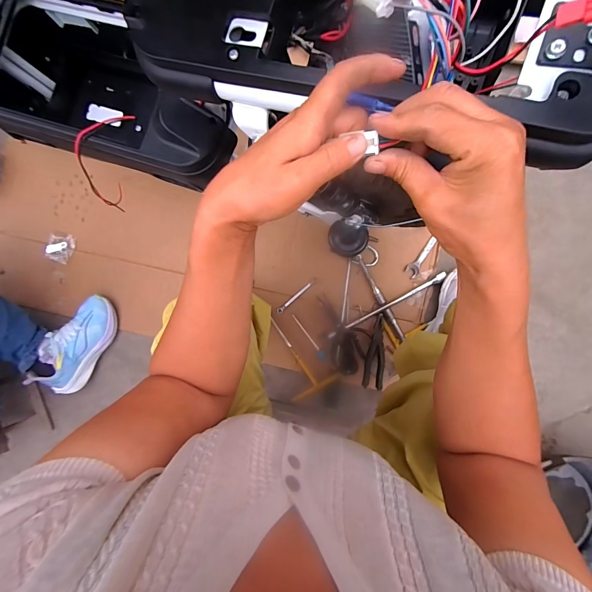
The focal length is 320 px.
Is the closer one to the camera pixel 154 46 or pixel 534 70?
pixel 534 70

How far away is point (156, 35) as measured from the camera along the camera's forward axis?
1.006 ft

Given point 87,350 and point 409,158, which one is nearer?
point 409,158

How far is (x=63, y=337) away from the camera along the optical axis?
2.686 ft

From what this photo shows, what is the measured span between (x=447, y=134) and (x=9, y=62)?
82.4cm

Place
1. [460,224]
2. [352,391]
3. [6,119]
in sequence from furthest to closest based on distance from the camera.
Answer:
[352,391] → [6,119] → [460,224]

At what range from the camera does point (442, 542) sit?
0.697 ft

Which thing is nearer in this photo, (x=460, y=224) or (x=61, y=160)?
(x=460, y=224)

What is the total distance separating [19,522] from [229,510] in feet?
0.354

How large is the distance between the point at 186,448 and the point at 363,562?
141 millimetres

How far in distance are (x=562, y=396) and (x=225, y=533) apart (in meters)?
0.971

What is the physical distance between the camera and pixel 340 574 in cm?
18.2

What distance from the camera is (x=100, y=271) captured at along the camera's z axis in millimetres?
918

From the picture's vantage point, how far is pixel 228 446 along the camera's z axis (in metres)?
0.260

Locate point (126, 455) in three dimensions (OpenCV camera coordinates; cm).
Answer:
(-11.7, 11.0, 21.9)

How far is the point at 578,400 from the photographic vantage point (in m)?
0.815

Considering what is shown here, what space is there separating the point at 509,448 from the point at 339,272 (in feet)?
1.963

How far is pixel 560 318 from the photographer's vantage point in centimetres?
81.6

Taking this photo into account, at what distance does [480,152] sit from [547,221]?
2.740 feet

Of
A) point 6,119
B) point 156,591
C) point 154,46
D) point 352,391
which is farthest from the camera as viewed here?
point 352,391

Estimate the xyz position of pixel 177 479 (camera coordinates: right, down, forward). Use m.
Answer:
(-0.078, 0.121, 0.208)

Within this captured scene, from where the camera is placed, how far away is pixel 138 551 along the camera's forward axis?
0.539 ft

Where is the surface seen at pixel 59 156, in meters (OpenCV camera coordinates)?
(-0.661, -0.390, 0.888)
